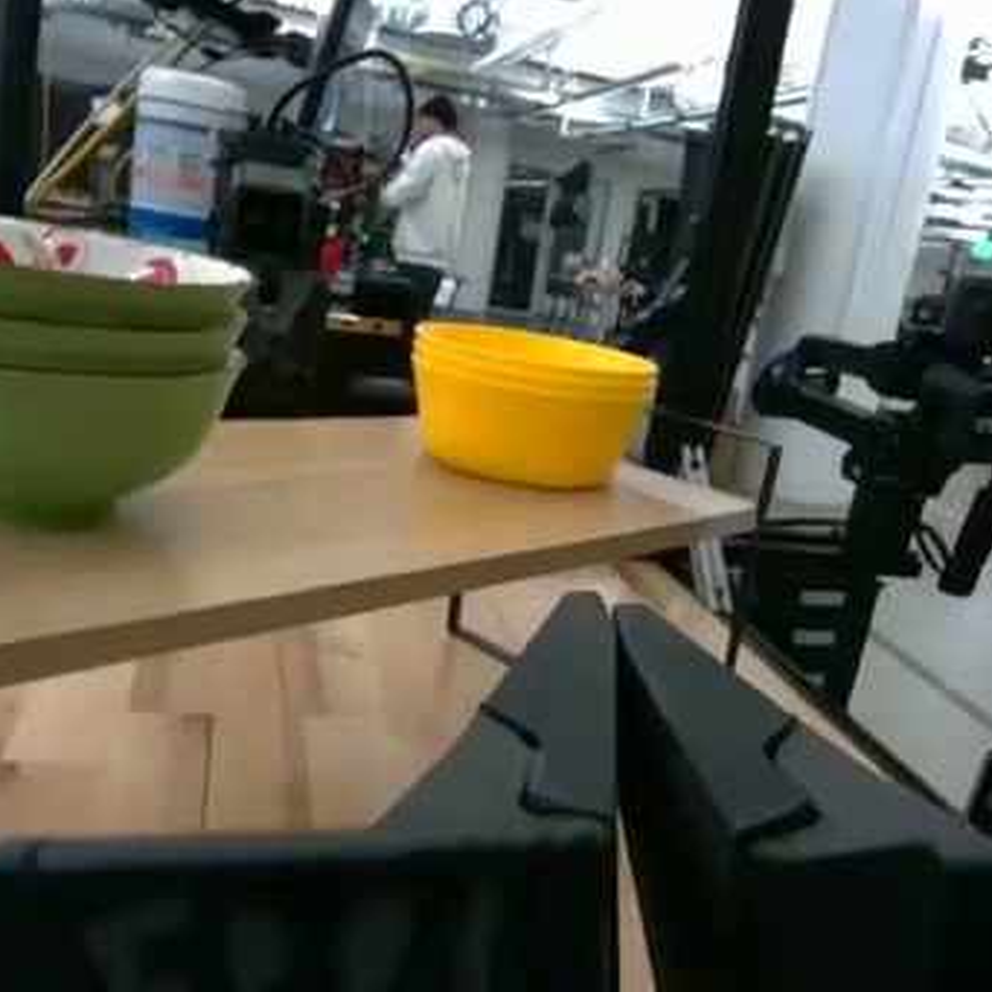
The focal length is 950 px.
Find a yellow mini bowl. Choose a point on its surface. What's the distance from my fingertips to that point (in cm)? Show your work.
Where the fingertips would meet: at (622, 642), depth ≈ 11.0 cm
Yellow mini bowl: at (536, 437), depth ≈ 44.7 cm
Ahead = object depth - fingertip depth = 44.7 - 11.0 = 33.7 cm
Right of the fingertips ≈ -0.9 cm
Down from the fingertips ≈ -3.8 cm
Total distance = √(ahead² + right² + down²) = √(33.7² + (-0.9)² + (-3.8)²) = 33.9 cm
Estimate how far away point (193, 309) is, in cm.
27.8
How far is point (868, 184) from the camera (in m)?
2.997
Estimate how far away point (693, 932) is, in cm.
7.1
